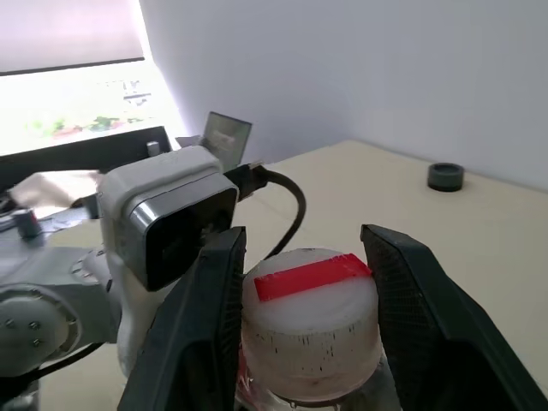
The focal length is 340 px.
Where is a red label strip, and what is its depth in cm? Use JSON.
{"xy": [295, 280], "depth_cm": 9.0}
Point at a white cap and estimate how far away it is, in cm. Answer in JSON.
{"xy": [311, 342], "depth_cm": 8.0}
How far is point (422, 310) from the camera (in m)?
0.06
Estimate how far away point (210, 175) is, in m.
0.13
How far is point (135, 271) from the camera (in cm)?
12.0
